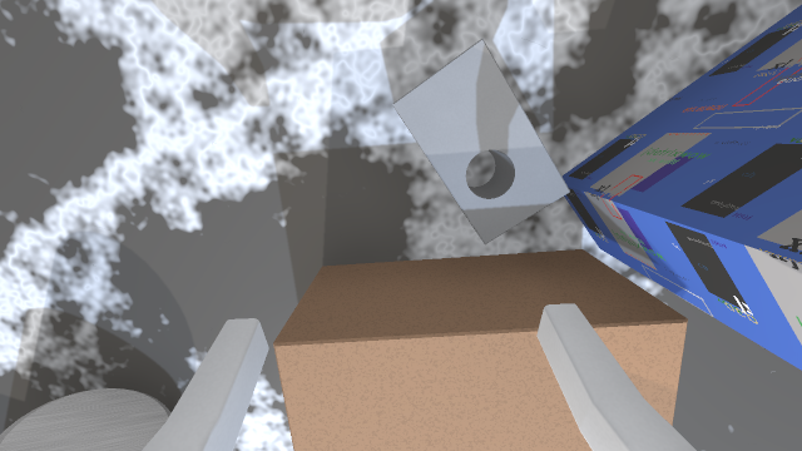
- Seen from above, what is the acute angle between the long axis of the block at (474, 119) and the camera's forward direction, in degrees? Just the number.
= 38
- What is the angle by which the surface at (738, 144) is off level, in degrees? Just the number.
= 90
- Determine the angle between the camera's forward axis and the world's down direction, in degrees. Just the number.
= 15
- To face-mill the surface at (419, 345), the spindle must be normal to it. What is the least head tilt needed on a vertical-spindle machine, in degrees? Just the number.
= 0
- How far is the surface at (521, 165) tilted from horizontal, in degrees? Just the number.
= 2
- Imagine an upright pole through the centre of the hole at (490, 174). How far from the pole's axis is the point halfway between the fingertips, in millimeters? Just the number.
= 51
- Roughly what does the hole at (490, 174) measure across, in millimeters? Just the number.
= 20
